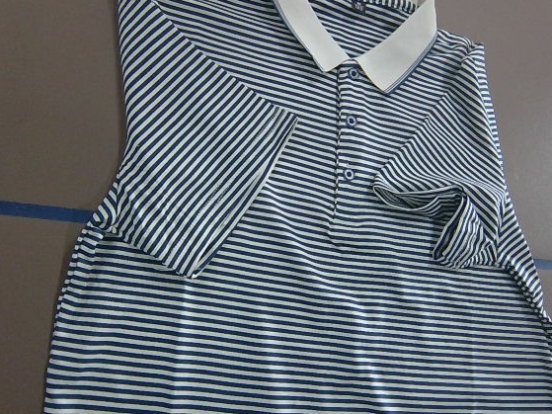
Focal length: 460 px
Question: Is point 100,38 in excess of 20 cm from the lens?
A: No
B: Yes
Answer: B: Yes

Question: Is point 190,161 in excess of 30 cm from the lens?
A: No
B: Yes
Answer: B: Yes

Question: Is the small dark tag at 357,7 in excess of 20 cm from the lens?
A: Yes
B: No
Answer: A: Yes

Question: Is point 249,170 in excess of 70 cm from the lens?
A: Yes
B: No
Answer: B: No

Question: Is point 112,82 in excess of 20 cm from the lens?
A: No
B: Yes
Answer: B: Yes

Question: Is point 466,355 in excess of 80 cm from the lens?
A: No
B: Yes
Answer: A: No

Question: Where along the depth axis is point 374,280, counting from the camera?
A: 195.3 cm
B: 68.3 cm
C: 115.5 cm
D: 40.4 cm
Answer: D: 40.4 cm

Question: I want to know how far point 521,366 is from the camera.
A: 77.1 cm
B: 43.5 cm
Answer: B: 43.5 cm

